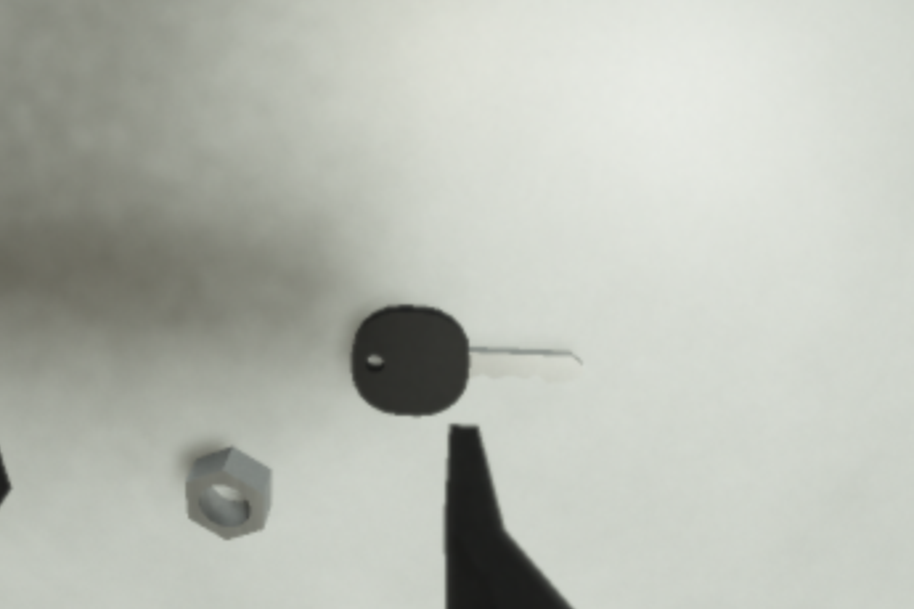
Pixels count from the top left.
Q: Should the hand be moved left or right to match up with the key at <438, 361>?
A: right
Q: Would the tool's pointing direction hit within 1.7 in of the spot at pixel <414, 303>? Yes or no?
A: yes
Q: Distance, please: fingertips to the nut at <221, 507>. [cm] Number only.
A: 7.4
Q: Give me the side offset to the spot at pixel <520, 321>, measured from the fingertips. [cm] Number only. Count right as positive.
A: 5.5
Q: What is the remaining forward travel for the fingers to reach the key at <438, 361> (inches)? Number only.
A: 2.0
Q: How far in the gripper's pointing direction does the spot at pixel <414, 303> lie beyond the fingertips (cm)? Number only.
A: 5.4
